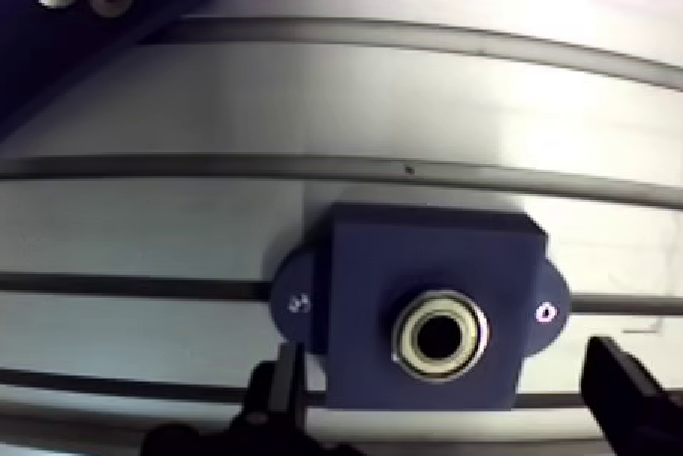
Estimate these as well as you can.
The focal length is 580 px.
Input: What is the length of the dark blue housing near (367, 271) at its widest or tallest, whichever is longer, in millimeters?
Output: About 118 mm.
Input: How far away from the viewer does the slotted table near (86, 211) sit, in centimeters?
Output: Roughly 21 cm from the viewpoint.
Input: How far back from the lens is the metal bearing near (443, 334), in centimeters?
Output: The metal bearing near (443, 334) sits about 20 cm away.
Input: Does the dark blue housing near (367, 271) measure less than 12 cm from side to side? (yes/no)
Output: Yes
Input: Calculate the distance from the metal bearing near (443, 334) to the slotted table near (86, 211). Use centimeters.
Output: Approximately 14 cm.
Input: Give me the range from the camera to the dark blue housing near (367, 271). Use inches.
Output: That's 8 in.
